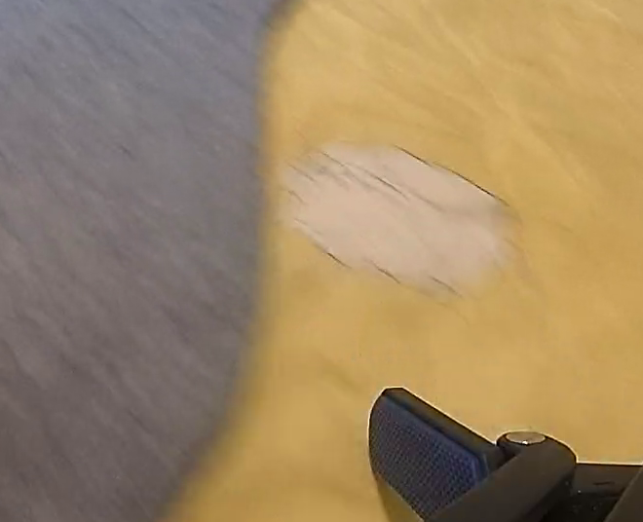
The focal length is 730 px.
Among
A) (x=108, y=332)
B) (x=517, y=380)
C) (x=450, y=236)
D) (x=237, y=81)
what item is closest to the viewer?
(x=108, y=332)

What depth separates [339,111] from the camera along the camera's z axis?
10.25 inches

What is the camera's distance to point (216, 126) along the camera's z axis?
0.233m

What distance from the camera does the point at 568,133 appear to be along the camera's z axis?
292 millimetres

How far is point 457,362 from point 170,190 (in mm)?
93

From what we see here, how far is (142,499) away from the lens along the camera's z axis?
0.136m

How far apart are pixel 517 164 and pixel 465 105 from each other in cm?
3.7

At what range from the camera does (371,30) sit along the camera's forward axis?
0.316m

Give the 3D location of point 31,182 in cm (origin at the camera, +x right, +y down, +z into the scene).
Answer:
(-8.1, -2.2, 19.1)

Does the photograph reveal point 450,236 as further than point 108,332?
Yes

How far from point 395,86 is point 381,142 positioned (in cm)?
4.3

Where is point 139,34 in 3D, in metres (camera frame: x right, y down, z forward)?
(-0.068, -0.088, 0.266)

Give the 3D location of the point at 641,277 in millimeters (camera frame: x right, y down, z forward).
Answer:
(112, 7, 235)

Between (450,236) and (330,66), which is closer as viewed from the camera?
(450,236)

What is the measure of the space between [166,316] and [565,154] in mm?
183

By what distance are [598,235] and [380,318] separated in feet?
0.337

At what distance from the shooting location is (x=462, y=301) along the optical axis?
0.669 ft

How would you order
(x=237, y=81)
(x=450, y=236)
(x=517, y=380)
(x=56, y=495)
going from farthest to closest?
(x=237, y=81), (x=450, y=236), (x=517, y=380), (x=56, y=495)

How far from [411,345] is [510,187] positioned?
0.091 meters

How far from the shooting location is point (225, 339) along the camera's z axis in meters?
0.172

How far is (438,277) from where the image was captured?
0.209 meters

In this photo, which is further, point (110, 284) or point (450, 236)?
point (450, 236)

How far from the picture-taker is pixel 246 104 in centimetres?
24.7
